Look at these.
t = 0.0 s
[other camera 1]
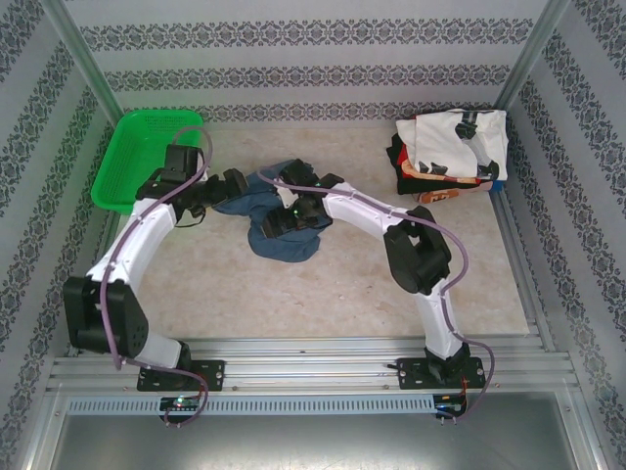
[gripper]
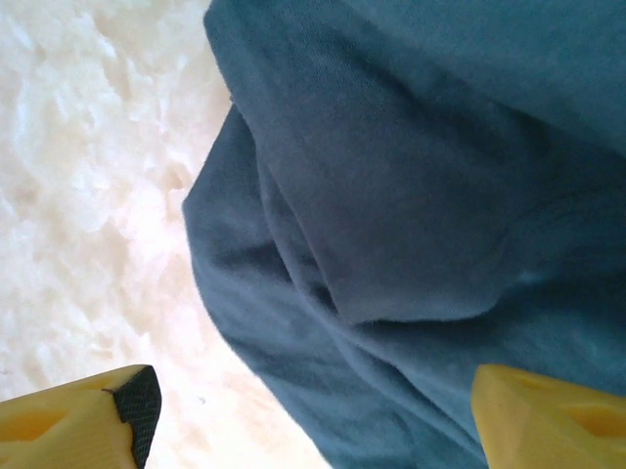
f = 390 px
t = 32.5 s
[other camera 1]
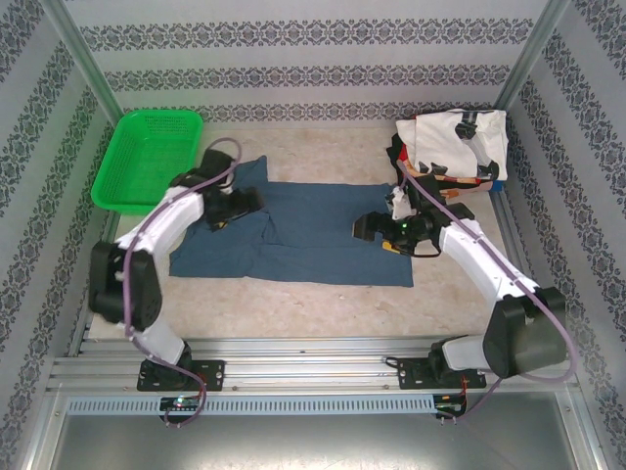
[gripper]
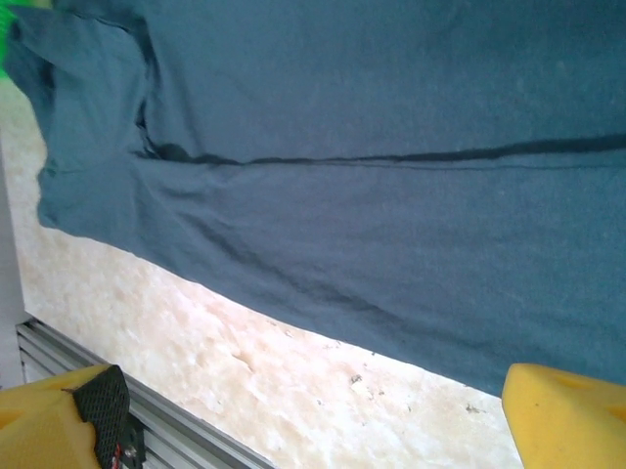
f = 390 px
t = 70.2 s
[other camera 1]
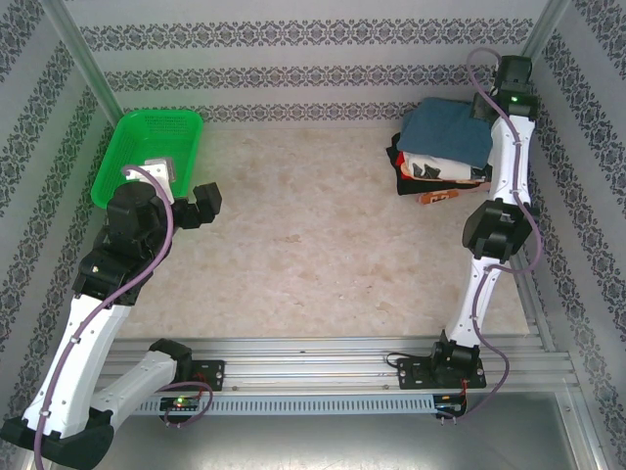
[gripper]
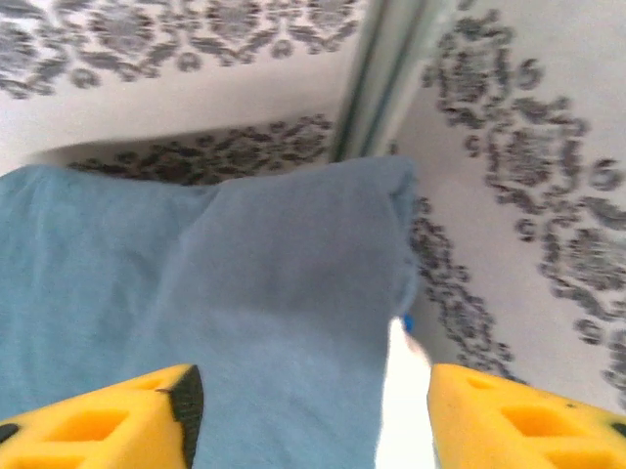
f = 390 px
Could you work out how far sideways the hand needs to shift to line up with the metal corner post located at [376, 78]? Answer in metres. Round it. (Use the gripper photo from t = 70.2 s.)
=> Right: 0.05 m.
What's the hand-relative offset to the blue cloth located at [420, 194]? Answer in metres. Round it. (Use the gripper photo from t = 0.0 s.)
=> Right: 0.03 m, up: 0.04 m, forward: 0.04 m.
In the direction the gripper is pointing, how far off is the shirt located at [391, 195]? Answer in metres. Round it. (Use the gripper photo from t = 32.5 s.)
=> Around 0.14 m.
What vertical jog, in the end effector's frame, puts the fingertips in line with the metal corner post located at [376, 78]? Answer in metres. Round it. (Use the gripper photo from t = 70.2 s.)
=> Up: 0.06 m.
